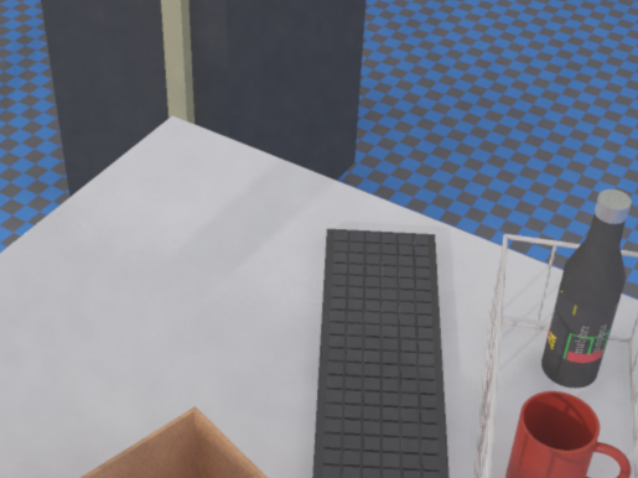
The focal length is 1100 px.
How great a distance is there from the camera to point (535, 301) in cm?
125.4

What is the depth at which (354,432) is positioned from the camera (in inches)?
42.60

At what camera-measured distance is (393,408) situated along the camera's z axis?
1.107m

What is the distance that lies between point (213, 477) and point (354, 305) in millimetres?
294

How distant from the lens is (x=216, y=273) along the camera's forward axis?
4.170 feet

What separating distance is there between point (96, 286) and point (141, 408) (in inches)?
7.48

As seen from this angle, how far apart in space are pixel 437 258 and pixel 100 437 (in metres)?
0.451

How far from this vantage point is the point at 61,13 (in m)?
2.369

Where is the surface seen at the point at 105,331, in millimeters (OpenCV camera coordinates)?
(-232, 100, 1196)

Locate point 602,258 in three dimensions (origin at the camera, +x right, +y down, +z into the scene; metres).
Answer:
(0.270, 0.018, 1.053)

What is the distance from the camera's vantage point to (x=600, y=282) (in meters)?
1.063

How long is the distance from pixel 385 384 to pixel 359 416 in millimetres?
51

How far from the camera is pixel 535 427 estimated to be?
1.064 metres

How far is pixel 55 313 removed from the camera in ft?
3.979
